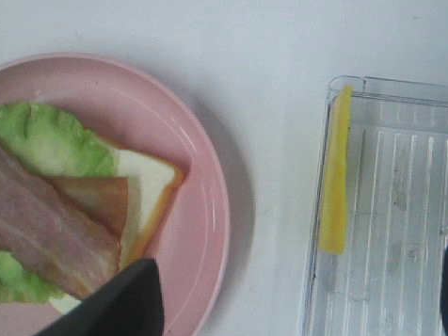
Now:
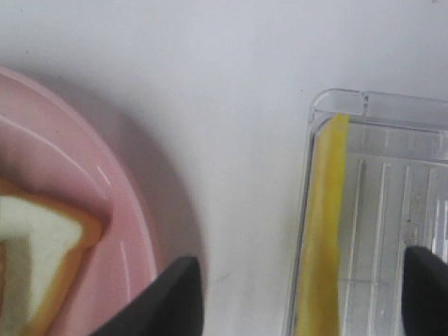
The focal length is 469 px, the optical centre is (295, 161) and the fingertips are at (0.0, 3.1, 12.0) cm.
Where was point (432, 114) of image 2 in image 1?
[413, 91]
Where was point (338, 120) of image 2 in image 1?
[346, 89]
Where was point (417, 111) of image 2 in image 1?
[400, 89]
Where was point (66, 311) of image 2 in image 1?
[160, 230]
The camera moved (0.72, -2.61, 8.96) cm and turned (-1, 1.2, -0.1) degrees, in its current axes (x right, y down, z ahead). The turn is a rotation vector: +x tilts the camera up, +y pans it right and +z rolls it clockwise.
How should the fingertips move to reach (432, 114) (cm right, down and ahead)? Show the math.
In image 1: (413, 91)
Lens distortion: small
With the camera's turn undone = (413, 91) rotated by (1, -1.2, 0.1) degrees = (403, 83)
Disparity in y = 83 - 114 = -31 px
Pixels from centre = 83 - 161 = -78 px
Depth = (focal length * move down - pixels from centre * move ahead) / disparity = (469 * (-2.61) - (-78) * 8.96) / (-31) = (-1224.09 - (-698.88)) / (-31) = -525.21 / (-31) = 16.9 cm
Right of the camera = (x - centre x) * depth / focal length = (432 - 295) * 16.9 / 469 = 4.9 cm
Down from the camera = (y - centre y) * depth / focal length = (114 - 161) * 16.9 / 469 = -1.7 cm
Offset = (right, down, depth) - fingertips = (4.9, -1.7, 16.9) - (0.0, 3.1, 12.0) = (4.9, -4.8, 4.9) cm
Is that point where the fingertips would close? no
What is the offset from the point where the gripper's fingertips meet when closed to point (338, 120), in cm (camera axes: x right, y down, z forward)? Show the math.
In image 1: (346, 89)
Lens distortion: small
With the camera's turn undone = (346, 89) rotated by (1, -1.2, 0.1) degrees = (336, 81)
Disparity in y = 81 - 120 = -39 px
Pixels from centre = 81 - 161 = -80 px
Depth = (focal length * move down - pixels from centre * move ahead) / disparity = (469 * (-2.61) - (-80) * 8.96) / (-39) = (-1224.09 - (-716.8)) / (-39) = -507.29 / (-39) = 13.0 cm
Right of the camera = (x - centre x) * depth / focal length = (338 - 295) * 13.0 / 469 = 1.2 cm
Down from the camera = (y - centre y) * depth / focal length = (120 - 161) * 13.0 / 469 = -1.1 cm
Offset = (right, down, depth) - fingertips = (1.2, -1.1, 13.0) - (0.0, 3.1, 12.0) = (1.2, -4.2, 1.0) cm
Is that point where the fingertips would close? no
